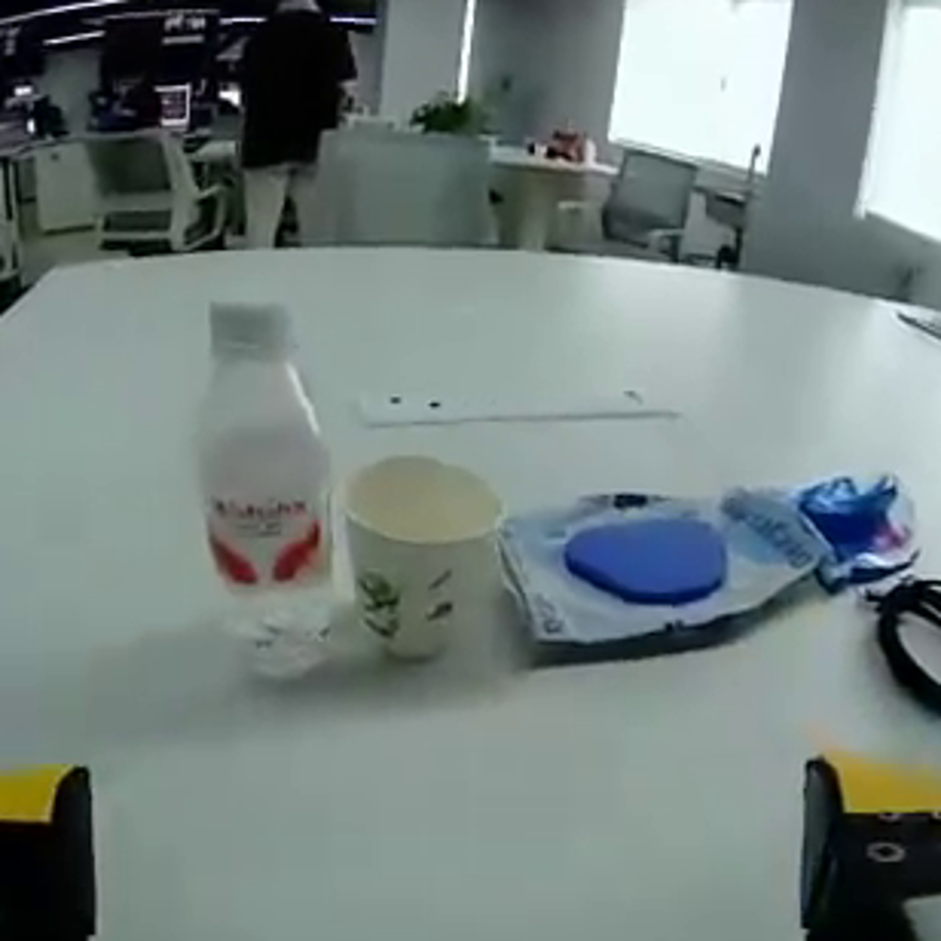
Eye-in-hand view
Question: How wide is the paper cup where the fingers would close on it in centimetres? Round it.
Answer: 6 centimetres

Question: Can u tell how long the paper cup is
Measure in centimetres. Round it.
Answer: 10 centimetres

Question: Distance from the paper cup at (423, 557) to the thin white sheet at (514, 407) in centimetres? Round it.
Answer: 31 centimetres

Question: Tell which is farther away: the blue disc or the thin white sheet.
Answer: the thin white sheet

